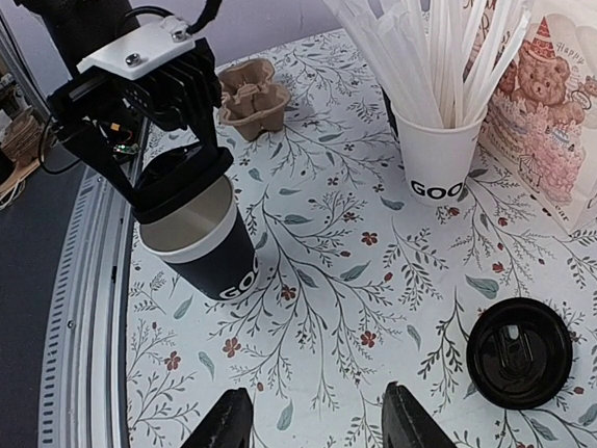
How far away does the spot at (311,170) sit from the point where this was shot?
around 42.8 centimetres
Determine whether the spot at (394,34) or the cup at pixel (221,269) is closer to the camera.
the spot at (394,34)
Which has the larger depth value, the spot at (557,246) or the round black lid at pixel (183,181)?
the spot at (557,246)
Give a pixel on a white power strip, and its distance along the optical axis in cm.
I can't see the white power strip here.
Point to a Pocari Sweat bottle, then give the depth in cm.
I don't see a Pocari Sweat bottle.
